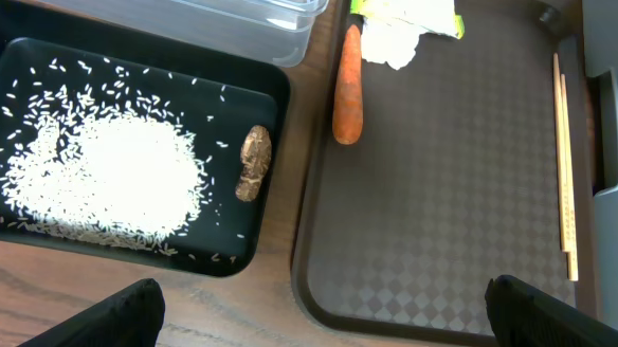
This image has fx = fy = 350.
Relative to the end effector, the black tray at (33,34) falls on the left.
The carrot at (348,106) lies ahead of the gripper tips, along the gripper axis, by 24.4 cm.
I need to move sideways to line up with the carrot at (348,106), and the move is 2.1 cm to the right.
